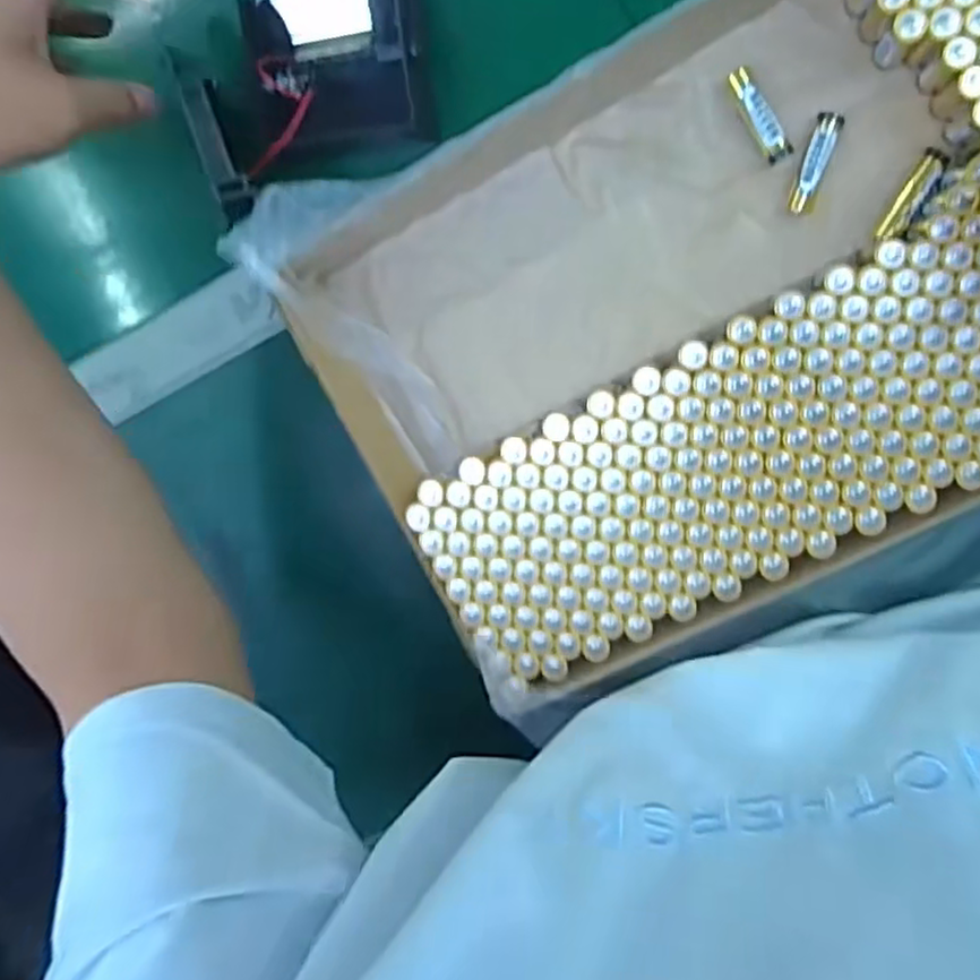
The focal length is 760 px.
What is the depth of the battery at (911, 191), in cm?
36.8
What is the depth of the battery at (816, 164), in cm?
37.2
